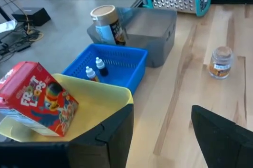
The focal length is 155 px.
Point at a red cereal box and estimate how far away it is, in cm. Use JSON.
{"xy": [36, 99], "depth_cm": 22.6}
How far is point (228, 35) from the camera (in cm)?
41.1
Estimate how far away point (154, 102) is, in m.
0.30
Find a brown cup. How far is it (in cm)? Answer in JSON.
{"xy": [106, 24], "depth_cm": 34.5}
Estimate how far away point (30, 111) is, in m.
0.22
